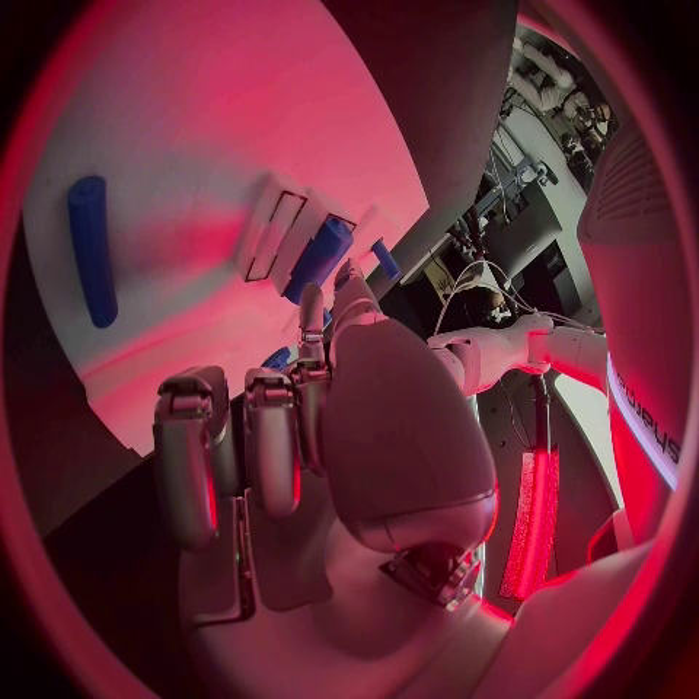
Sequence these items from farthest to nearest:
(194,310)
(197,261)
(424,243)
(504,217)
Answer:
(504,217) → (424,243) → (194,310) → (197,261)

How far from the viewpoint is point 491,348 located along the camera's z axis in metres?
0.339

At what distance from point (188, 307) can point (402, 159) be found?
0.612 ft

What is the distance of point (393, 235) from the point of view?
0.258m

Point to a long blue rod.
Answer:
(92, 248)

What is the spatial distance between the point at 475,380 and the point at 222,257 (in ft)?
1.385

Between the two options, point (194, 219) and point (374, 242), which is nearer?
point (194, 219)

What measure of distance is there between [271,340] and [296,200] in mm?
189

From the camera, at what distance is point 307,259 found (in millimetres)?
125

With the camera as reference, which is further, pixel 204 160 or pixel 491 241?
pixel 491 241

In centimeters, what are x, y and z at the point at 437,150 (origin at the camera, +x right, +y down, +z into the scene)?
(10.0, -16.9, 15.4)

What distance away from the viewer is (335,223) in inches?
4.57

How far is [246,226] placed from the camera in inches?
3.67

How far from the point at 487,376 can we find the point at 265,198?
1.422 feet

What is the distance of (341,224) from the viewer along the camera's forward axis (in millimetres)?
121

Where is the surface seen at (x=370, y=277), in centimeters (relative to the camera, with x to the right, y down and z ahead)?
(5.3, -11.3, 37.7)

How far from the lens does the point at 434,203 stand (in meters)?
0.281

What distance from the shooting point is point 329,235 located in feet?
0.374
